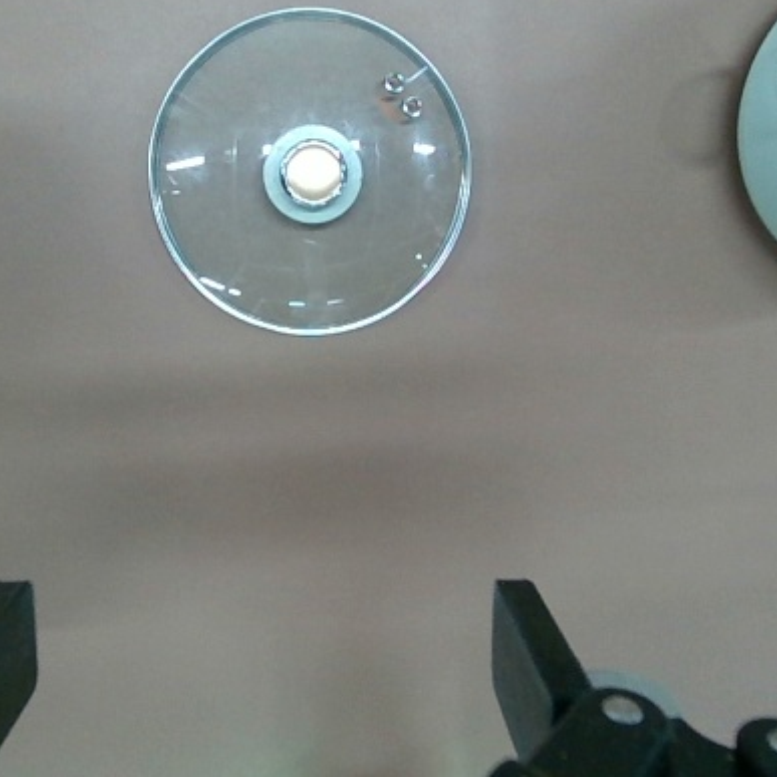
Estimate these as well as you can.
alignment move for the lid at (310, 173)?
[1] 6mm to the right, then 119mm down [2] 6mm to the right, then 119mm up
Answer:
2
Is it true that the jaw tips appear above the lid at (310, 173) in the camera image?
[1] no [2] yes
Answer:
1
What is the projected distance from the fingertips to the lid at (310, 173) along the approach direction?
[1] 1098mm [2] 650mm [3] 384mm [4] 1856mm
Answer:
3
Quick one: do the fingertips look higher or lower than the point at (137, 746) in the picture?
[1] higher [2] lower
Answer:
1
